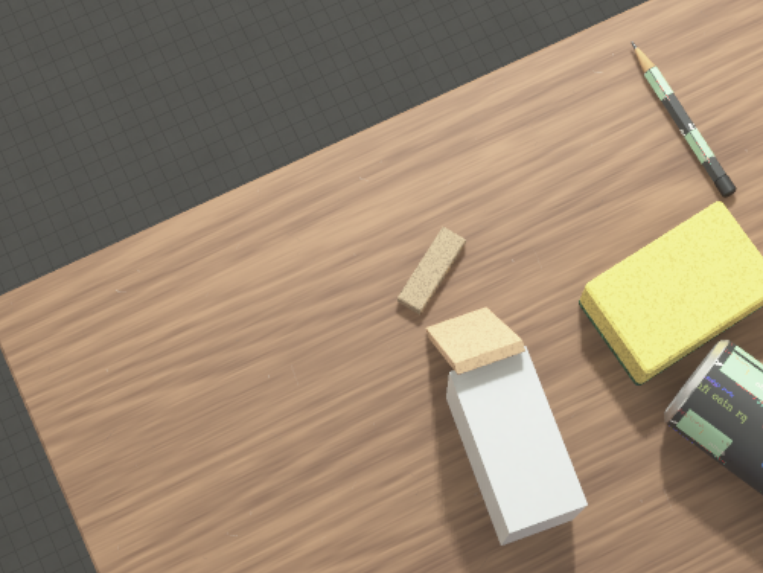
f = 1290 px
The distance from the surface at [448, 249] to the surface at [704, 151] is 7.4 inches.
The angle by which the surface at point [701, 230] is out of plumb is 90 degrees.
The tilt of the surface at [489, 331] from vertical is 30 degrees.
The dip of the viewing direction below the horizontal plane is 73 degrees.
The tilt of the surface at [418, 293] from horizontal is 1 degree.
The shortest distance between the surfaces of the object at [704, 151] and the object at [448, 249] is 6.7 inches.
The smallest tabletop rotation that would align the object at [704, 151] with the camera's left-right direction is 61 degrees.
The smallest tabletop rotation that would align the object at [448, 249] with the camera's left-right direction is 58 degrees.
